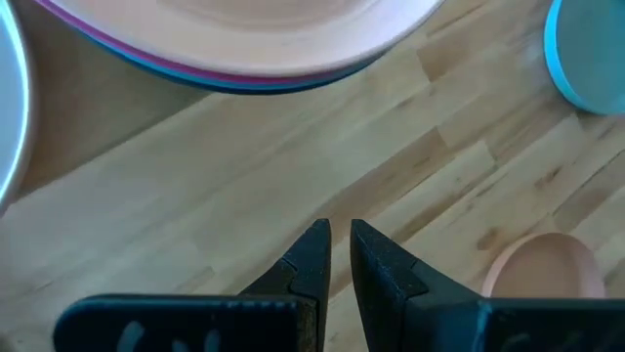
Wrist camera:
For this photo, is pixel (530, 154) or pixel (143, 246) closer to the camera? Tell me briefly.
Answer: It's pixel (143, 246).
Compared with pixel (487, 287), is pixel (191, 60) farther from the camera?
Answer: No
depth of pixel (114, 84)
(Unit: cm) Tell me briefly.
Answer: About 13.8 cm from the camera.
